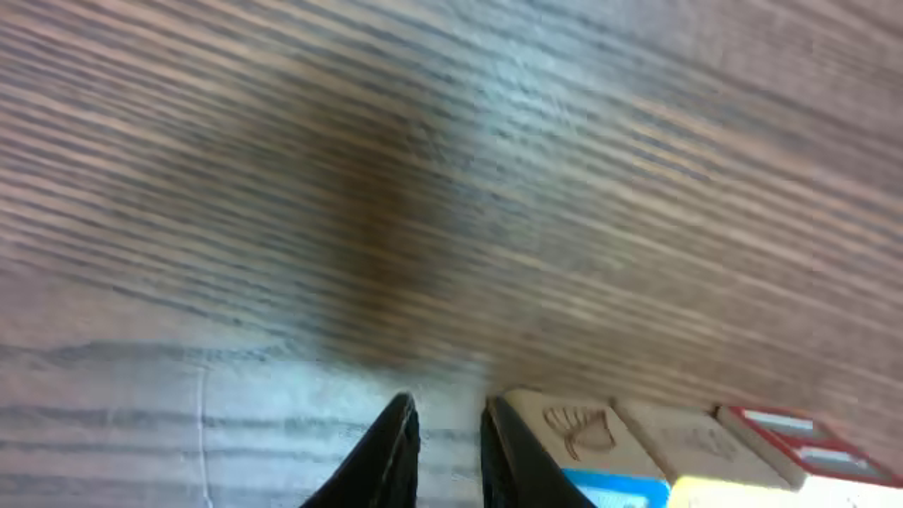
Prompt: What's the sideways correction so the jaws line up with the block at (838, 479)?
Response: right 8.3 centimeters

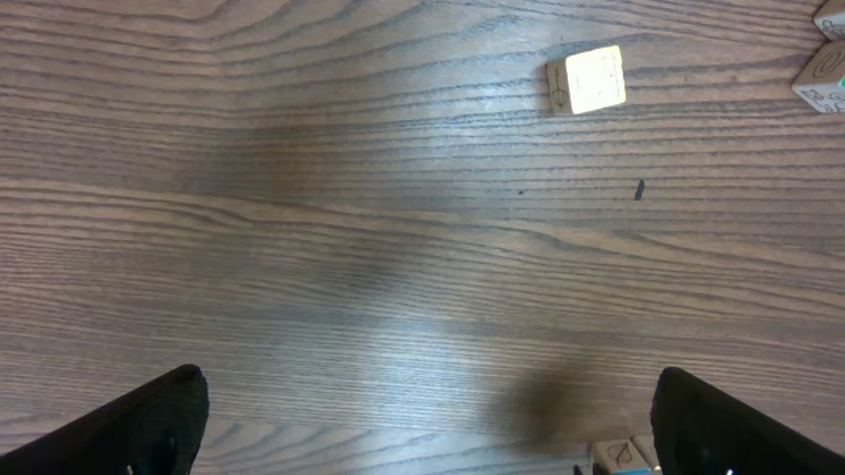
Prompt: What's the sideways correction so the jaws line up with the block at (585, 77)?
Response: right 8.5 centimeters

